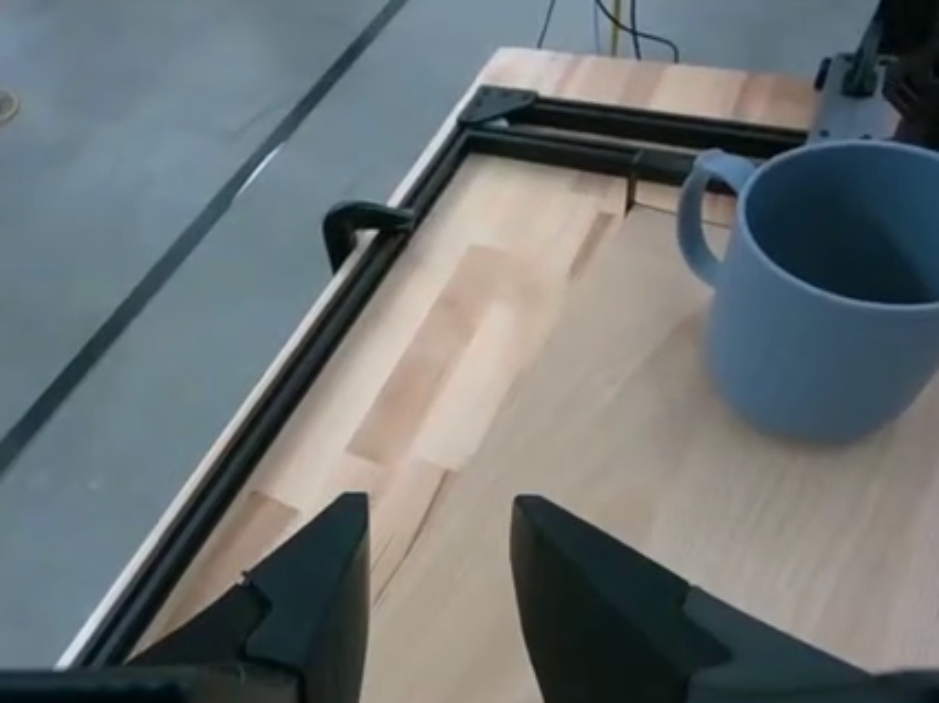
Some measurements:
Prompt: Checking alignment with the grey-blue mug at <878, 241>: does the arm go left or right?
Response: Right

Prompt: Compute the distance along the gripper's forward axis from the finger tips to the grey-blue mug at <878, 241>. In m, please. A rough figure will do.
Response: 0.19 meters

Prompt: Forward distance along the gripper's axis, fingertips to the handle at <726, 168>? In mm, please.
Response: 203 millimeters

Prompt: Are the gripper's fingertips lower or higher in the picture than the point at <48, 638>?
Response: Higher

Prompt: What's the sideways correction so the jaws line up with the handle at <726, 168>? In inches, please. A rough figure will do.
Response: Right: 5 inches

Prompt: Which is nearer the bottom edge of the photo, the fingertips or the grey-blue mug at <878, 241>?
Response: The fingertips

